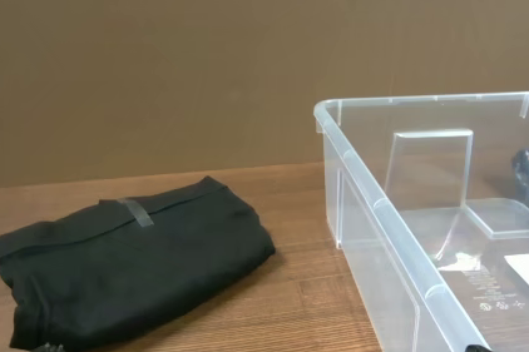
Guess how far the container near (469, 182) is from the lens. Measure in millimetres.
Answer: 491
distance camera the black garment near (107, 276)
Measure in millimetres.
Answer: 342
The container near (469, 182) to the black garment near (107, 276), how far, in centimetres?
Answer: 41.9
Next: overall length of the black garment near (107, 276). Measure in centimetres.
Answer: 22.2
